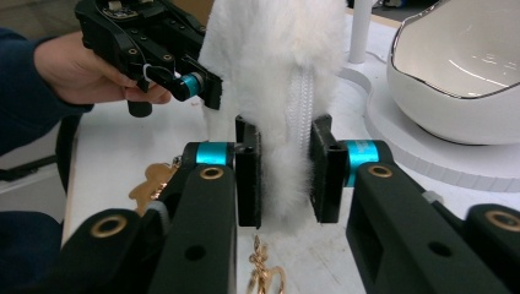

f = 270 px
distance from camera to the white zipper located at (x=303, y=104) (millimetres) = 98
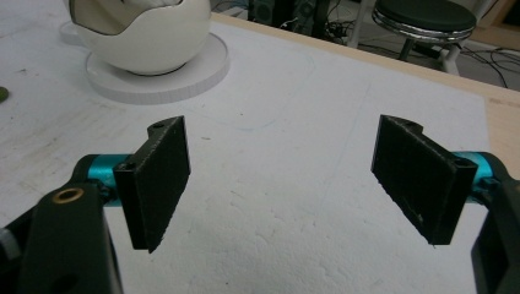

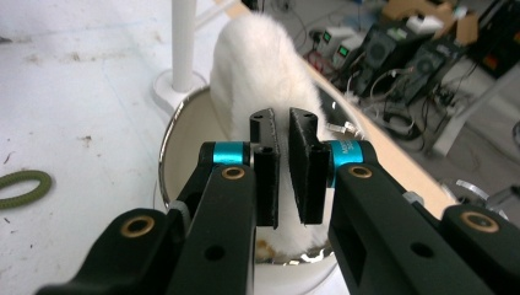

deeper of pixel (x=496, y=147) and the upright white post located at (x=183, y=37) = pixel (x=496, y=147)
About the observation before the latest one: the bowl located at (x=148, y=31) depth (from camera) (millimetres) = 230
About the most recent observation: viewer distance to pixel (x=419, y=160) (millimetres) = 1317
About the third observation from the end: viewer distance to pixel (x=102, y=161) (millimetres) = 289
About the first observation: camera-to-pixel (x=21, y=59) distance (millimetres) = 243
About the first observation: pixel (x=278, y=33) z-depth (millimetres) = 93
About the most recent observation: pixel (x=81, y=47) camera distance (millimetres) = 306
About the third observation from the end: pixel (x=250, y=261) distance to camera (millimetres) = 181
